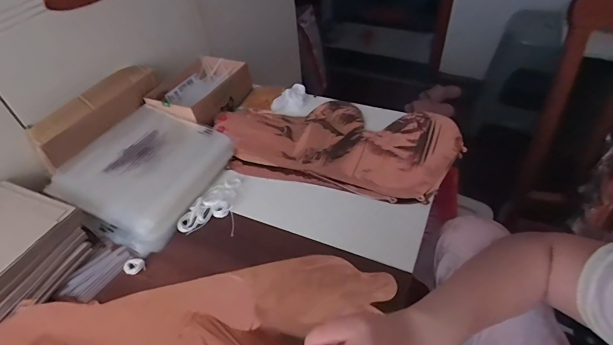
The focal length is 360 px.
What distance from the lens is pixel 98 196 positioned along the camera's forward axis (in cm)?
55.2

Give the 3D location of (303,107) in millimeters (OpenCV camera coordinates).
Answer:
(-6, -135, 742)

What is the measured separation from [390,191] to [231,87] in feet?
1.253

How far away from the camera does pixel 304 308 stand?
45.3 centimetres

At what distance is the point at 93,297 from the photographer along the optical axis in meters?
0.483

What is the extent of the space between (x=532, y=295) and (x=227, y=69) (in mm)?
676

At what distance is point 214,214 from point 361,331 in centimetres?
35.4

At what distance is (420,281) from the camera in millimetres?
716

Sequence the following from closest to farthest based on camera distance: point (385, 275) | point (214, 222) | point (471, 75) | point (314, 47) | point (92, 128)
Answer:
point (385, 275) < point (214, 222) < point (92, 128) < point (314, 47) < point (471, 75)

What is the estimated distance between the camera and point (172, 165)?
602mm

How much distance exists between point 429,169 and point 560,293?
0.275 meters

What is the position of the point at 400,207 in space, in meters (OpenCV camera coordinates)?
(0.148, 0.055, 0.563)

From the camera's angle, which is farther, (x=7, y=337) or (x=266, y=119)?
(x=266, y=119)

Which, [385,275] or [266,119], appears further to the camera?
[266,119]

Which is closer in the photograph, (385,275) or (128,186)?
(385,275)

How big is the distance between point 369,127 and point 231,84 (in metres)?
0.302

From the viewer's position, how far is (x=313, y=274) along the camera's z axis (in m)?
0.482

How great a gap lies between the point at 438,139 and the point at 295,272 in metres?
0.367

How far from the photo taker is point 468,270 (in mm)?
352

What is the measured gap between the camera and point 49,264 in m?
0.475

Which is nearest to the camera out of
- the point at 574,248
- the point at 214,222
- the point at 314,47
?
the point at 574,248

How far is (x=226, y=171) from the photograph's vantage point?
626mm

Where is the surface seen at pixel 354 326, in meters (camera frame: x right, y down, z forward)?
(0.036, 0.117, 0.273)
